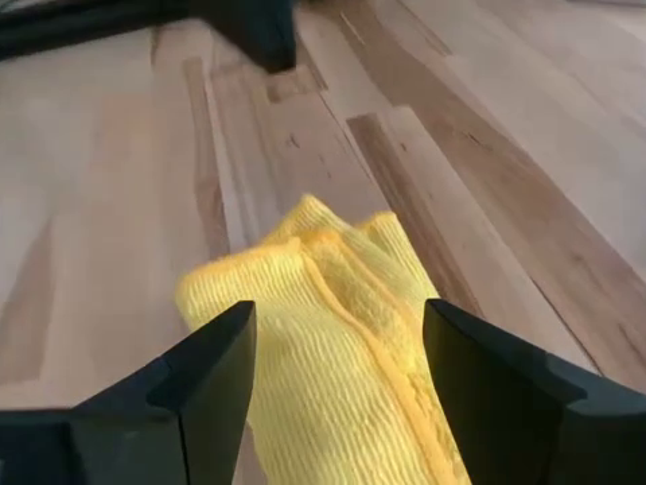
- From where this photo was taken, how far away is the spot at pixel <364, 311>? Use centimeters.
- approx. 18.2 cm
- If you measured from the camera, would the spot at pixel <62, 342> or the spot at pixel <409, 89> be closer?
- the spot at pixel <62, 342>
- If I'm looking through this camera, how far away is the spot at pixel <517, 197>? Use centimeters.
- approx. 22.9 cm
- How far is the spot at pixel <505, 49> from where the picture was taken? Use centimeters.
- approx. 32.4 cm
